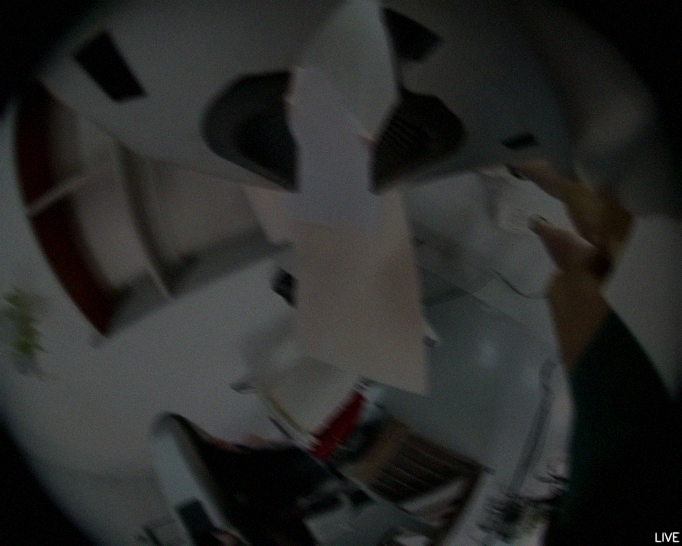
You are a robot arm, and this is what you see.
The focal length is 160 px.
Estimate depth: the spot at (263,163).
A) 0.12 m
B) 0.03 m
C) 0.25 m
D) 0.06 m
D
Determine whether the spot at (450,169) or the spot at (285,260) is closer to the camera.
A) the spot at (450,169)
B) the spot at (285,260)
A
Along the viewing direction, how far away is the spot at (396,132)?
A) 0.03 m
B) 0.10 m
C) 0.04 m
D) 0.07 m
D
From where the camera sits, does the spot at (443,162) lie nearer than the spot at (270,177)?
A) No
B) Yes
B
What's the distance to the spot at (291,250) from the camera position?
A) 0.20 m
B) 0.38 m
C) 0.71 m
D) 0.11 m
B
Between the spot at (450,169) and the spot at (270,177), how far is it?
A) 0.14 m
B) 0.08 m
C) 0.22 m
B
